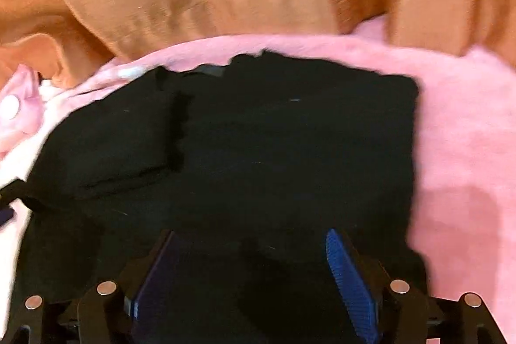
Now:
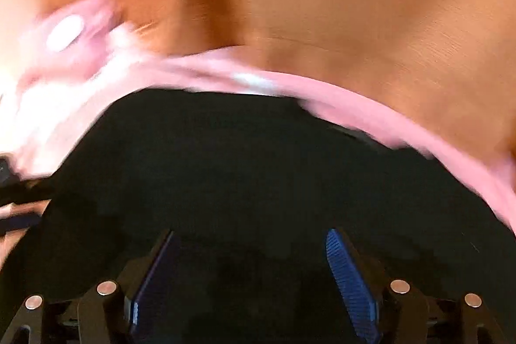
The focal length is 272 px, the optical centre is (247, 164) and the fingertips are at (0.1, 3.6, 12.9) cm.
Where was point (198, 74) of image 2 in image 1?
[101, 86]
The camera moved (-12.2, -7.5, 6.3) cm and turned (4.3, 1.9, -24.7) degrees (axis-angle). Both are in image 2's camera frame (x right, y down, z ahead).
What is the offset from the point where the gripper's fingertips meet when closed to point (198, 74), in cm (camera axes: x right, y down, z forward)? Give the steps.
Same point in image 1: (101, 86)
Lens distortion: too large to triangulate
Estimated depth ≈ 31.5 cm
Right of the camera ≈ -6.0 cm
Down from the camera ≈ -10.9 cm
From the fingertips = (right, down, depth) - fingertips = (-6.0, -10.9, 31.5) - (0.1, 3.6, 12.9) = (-6.1, -14.5, 18.6) cm
Would closing now pinch that exact spot? no
